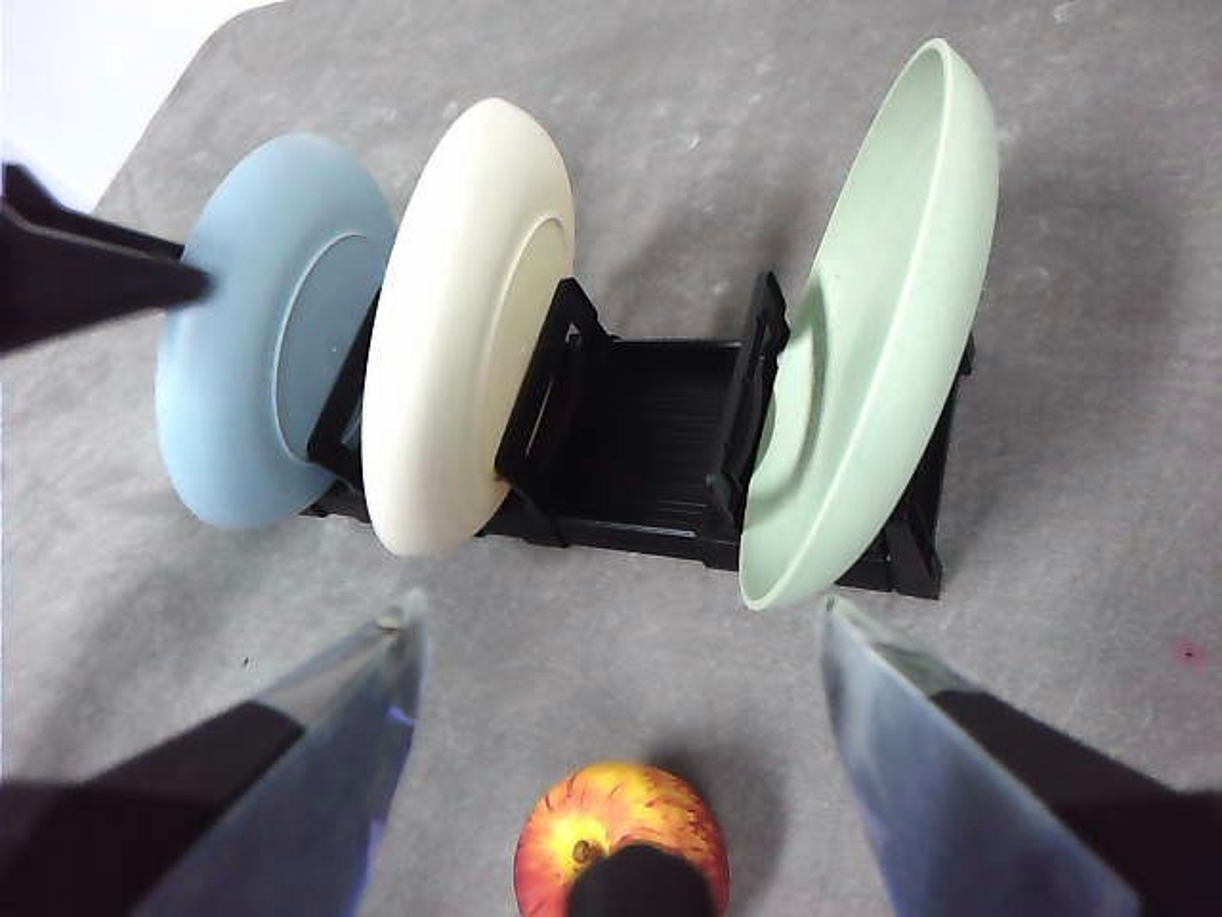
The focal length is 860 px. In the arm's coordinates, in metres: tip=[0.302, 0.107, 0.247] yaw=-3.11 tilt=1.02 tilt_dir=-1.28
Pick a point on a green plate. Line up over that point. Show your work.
Green plate: at (936, 153)
Where the gripper would land: (863, 870)
Offset right in the image ≈ 0.068 m
Offset up in the image ≈ 0.132 m
Image right, in the arm's axes = (cos(yaw), sin(yaw)) = (cos(-3.11), sin(-3.11)) = (-1.000, -0.032)
Image up, in the arm's axes = (-sin(yaw), cos(yaw)) = (0.032, -1.000)
Move = offset right × image right + offset up × image up = 0.068 × (-1.000, -0.032) + 0.132 × (0.032, -1.000) = (-0.064, -0.134) m
New position = tip + move = (0.302, 0.107) + (-0.064, -0.134) = (0.238, -0.027) m
Length of the move = √((-0.064)² + (-0.134)²) = 0.148 m
Lined up before moving (within 0.02 m)? 0.148 ≥ 0.02, so no
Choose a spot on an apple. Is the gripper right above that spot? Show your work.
Apple: at (608, 807)
Where the gripper would land: (863, 870)
Offset right in the image ≈ -0.074 m
Offset up in the image ≈ 0.014 m
Image right, in the arm's axes = (cos(yaw), sin(yaw)) = (cos(-3.11), sin(-3.11)) = (-1.000, -0.032)
Image up, in the arm's axes = (-sin(yaw), cos(yaw)) = (0.032, -1.000)
Move = offset right × image right + offset up × image up = -0.074 × (-1.000, -0.032) + 0.014 × (0.032, -1.000) = (0.074, -0.012) m
New position = tip + move = (0.302, 0.107) + (0.074, -0.012) = (0.376, 0.095) m
Length of the move = √(0.074² + (-0.012)²) = 0.075 m
Lined up (within 0.02 m)? 0.075 ≥ 0.02, so no
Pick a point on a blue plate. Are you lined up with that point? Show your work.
Blue plate: at (294, 234)
Where the gripper would land: (863, 870)
Offset right in the image ≈ -0.181 m
Offset up in the image ≈ 0.234 m
Image right, in the arm's axes = (cos(yaw), sin(yaw)) = (cos(-3.11), sin(-3.11)) = (-1.000, -0.032)
Image up, in the arm's axes = (-sin(yaw), cos(yaw)) = (0.032, -1.000)
Move = offset right × image right + offset up × image up = -0.181 × (-1.000, -0.032) + 0.234 × (0.032, -1.000) = (0.188, -0.228) m
New position = tip + move = (0.302, 0.107) + (0.188, -0.228) = (0.490, -0.121) m
Length of the move = √(0.188² + (-0.228)²) = 0.296 m
Lined up (within 0.02 m)? 0.296 ≥ 0.02, so no
